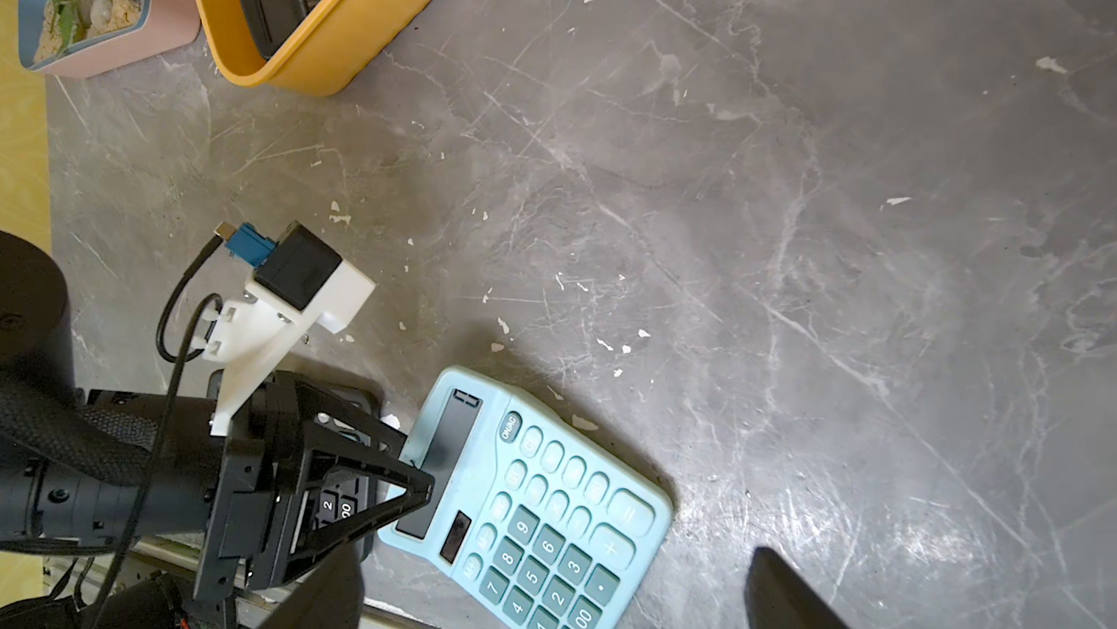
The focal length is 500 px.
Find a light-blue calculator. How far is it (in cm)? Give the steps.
Location: (542, 521)
Edges: (410, 434), (633, 595)
Size in pixels = √((633 - 410)² + (595 - 434)²) = 275 px
Real size ≈ 14.9 cm
Depth = focal length · real size / size in pixels = 500 · 14.9 / 275 = 27.1 cm
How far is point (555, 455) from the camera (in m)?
0.279
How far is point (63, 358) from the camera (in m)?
0.180
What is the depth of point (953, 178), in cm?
21.5
